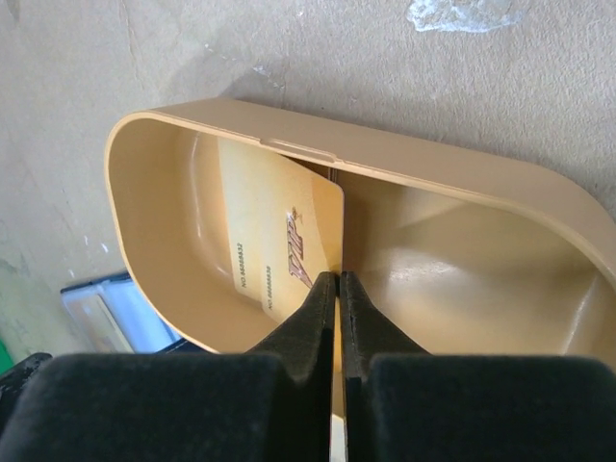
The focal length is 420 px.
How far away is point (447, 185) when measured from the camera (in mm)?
96

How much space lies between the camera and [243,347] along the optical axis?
0.18m

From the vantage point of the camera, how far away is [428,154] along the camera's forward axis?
4.63 inches

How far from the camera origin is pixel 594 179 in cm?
11.4

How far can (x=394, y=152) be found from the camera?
11.7cm

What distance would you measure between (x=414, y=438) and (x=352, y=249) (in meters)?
0.14

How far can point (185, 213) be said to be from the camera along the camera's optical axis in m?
0.21

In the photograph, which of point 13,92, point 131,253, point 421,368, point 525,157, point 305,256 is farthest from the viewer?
point 13,92

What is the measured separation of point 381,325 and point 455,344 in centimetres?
8.0

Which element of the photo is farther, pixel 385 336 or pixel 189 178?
pixel 189 178

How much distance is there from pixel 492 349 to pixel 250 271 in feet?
0.36

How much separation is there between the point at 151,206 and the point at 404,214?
0.380 ft

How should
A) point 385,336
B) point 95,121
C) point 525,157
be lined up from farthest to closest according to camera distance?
point 95,121
point 525,157
point 385,336

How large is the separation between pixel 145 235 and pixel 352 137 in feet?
0.38

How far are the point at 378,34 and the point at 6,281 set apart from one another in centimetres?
46.2

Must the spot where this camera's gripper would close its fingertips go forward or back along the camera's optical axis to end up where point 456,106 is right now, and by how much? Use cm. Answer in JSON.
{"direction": "back", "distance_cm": 2.0}

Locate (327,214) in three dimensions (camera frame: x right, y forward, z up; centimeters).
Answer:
(0.7, 14.7, 0.6)

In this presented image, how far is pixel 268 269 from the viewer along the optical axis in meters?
0.19

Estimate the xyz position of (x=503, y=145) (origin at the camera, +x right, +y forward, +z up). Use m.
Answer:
(0.061, 0.125, 0.026)

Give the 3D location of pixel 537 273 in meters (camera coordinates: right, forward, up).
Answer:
(0.075, 0.130, -0.014)

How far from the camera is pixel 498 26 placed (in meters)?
0.11

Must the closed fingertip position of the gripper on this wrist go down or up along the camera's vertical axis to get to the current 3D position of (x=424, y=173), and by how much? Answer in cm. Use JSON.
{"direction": "up", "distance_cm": 3.2}

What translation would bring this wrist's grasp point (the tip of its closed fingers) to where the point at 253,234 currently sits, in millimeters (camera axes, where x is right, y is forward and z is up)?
(-34, 36, 16)

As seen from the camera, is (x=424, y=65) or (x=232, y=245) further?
(x=232, y=245)

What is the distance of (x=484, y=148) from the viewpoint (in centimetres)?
12.9

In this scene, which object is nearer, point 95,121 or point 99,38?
point 99,38

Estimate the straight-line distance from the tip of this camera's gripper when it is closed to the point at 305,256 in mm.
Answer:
20
